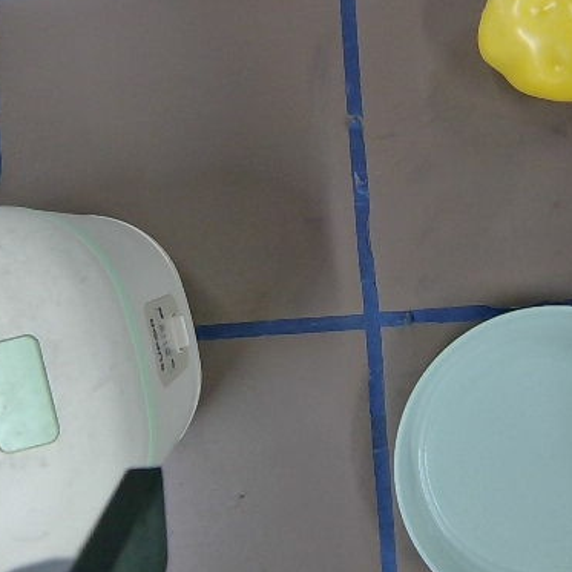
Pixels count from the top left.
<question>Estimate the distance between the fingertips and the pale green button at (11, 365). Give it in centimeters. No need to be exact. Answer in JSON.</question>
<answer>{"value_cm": 19}</answer>
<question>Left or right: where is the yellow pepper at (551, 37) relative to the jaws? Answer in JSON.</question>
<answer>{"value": "right"}</answer>
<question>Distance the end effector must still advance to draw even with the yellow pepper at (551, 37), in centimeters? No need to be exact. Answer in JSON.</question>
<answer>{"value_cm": 27}</answer>
